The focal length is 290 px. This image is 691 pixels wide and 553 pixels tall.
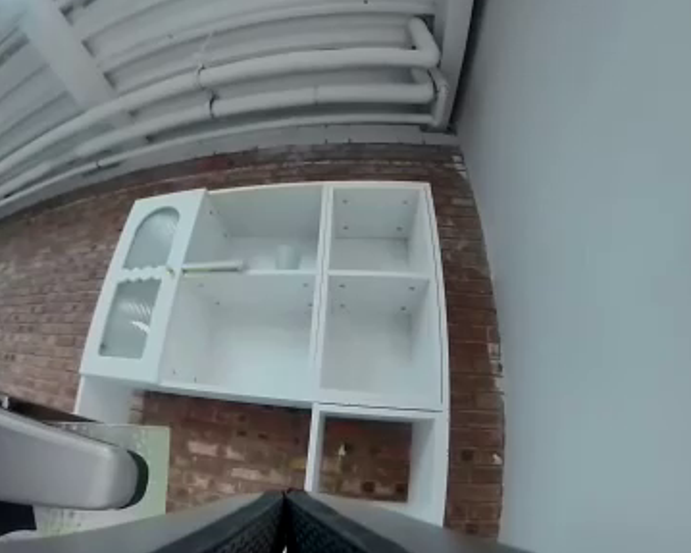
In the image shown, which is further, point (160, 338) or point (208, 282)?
point (208, 282)

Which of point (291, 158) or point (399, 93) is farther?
point (291, 158)

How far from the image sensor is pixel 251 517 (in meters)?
0.068

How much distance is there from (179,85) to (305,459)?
1585 millimetres

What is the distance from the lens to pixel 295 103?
1.236 metres

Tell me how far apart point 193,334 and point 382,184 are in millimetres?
727

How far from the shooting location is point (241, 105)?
1222 millimetres

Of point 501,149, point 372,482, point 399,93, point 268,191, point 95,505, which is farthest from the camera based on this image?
point 399,93

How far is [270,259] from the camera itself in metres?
1.040

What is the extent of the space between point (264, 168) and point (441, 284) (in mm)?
1074

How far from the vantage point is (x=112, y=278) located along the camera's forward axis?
74.3cm

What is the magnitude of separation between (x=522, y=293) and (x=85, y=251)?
1973mm

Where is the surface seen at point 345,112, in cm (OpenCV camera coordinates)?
(1.9, -77.0, 134.2)

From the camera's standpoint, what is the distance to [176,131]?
1.354m

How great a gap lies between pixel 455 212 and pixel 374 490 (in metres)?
1.106

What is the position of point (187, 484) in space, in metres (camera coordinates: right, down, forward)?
(-0.511, 0.680, 0.709)

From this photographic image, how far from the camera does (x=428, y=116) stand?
1.331 m

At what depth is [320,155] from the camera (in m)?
1.440

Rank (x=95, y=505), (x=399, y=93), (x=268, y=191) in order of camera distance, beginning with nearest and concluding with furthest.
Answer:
(x=95, y=505), (x=268, y=191), (x=399, y=93)

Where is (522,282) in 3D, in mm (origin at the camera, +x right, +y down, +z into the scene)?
(558, 0, 886)

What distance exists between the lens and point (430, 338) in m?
0.701

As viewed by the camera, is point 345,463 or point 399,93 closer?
point 345,463

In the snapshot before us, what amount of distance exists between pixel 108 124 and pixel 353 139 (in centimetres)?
132.1
